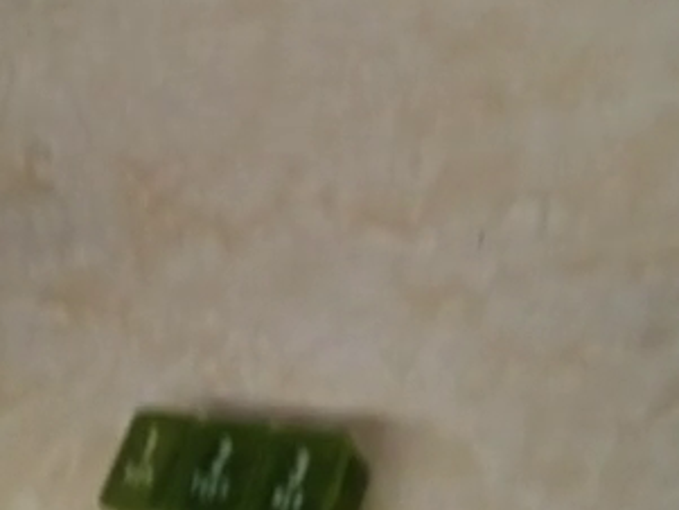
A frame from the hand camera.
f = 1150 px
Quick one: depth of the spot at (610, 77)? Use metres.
Looks like 0.447 m.
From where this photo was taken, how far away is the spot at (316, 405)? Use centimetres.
Close to 40.5 cm.
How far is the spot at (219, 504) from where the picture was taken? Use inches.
Close to 14.4 in.
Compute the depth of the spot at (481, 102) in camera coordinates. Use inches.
I'd estimate 18.3 in.
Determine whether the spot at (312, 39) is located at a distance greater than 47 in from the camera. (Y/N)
N
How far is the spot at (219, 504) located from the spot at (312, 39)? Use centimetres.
It's about 24.8 cm.
